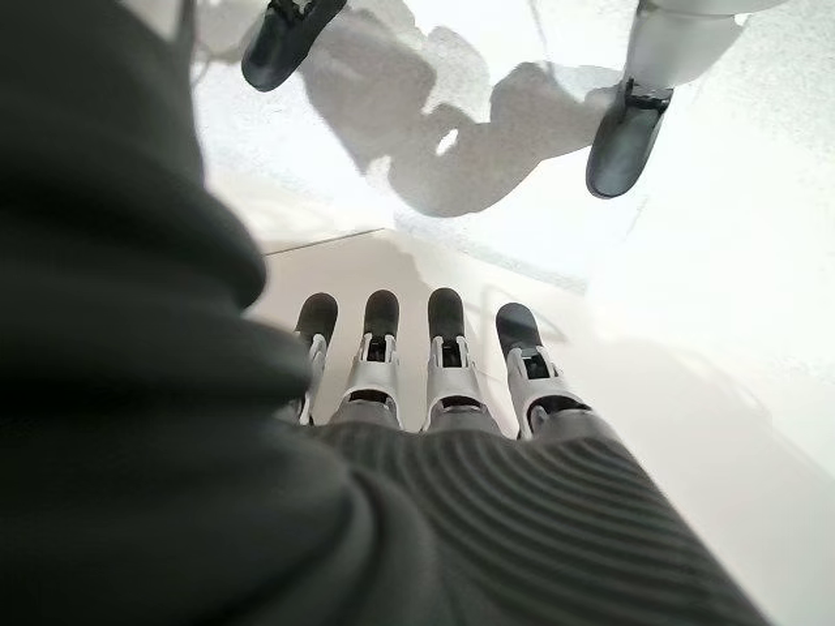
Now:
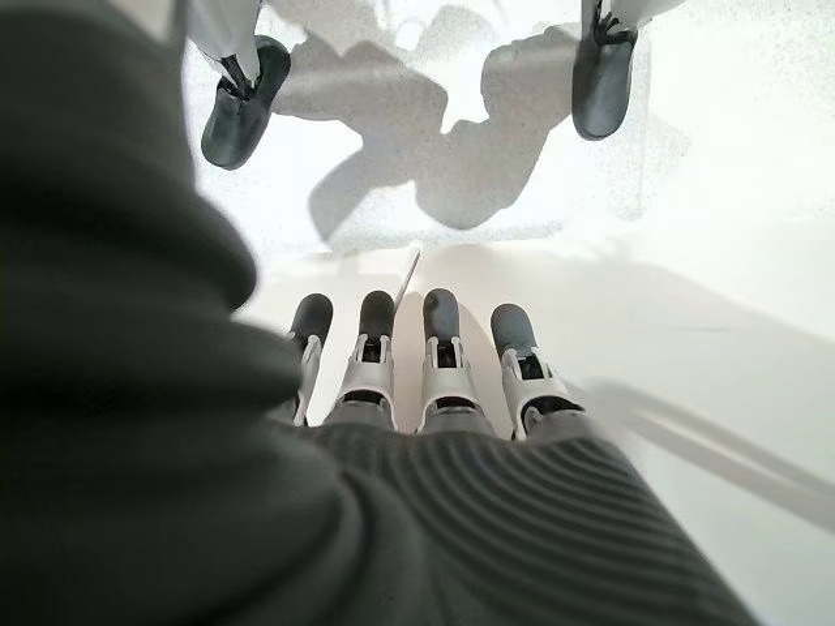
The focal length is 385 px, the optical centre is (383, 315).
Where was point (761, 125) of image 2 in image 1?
[752, 249]
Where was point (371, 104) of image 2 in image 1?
[402, 74]
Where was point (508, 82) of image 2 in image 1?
[536, 107]
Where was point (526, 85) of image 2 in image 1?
[551, 117]
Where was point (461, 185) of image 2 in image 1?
[454, 188]
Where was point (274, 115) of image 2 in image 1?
[310, 46]
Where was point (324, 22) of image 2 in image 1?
out of view
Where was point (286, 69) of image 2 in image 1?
[337, 6]
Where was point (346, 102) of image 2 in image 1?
[381, 62]
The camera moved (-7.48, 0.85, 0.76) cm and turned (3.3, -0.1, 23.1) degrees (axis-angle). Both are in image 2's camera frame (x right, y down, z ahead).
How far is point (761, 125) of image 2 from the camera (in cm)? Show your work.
Same point in image 1: (752, 249)
Lens distortion: too large to triangulate
Depth by eye ≈ 44.3 cm
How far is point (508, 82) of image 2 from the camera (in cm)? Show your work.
Same point in image 1: (536, 107)
Lens distortion: small
With the camera's turn undone = (536, 107) rotated by (-3.3, 0.1, -23.1) degrees = (445, 93)
Parallax in x = 445 − 508 = -63 px
Pixels from centre = 445 − 383 = 62 px
Depth = (focal length × move right − pixels from centre × move ahead) ÷ parallax = (385 × (-7.48) − 62 × 0.76) ÷ (-63) = (-2879.8 − 47.12) ÷ (-63) = -2926.92 ÷ (-63) = 46.5 cm
